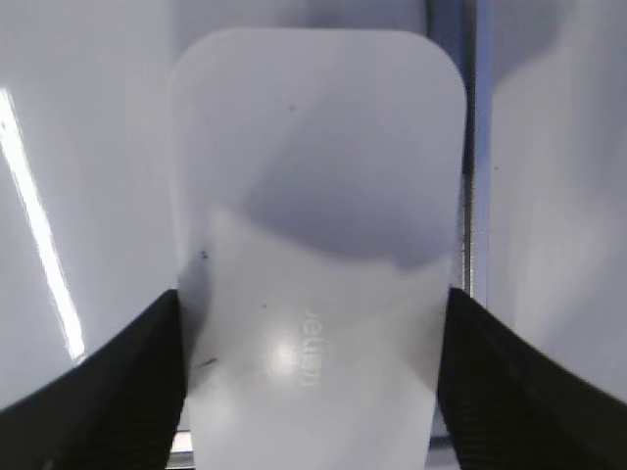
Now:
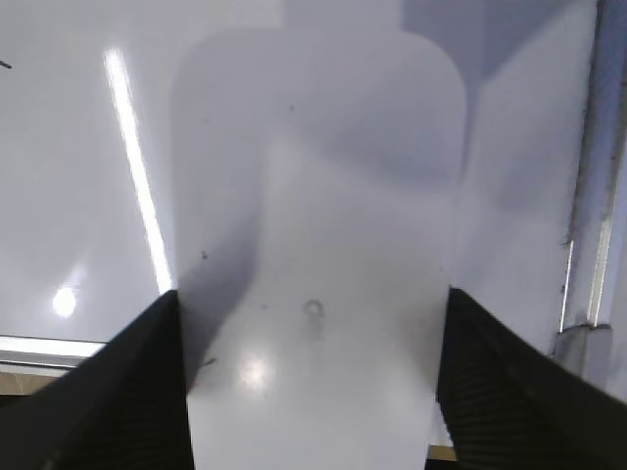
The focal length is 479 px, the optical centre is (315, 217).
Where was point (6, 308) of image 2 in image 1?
out of view
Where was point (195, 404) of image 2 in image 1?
moved
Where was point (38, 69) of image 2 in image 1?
out of view
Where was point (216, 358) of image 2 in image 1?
moved
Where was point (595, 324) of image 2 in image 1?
hidden
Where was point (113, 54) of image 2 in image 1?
out of view
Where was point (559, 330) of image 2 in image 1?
hidden
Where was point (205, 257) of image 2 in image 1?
moved
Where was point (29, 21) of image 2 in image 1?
out of view
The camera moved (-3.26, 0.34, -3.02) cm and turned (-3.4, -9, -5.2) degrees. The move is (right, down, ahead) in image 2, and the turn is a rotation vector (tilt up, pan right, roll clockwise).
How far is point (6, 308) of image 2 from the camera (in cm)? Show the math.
Match in image 1: out of view, so can't triangulate
Depth by eye ≈ 26.2 cm
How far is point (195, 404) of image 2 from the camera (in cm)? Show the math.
Match in image 1: it moved, so can't triangulate
Depth by eye ≈ 11.9 cm
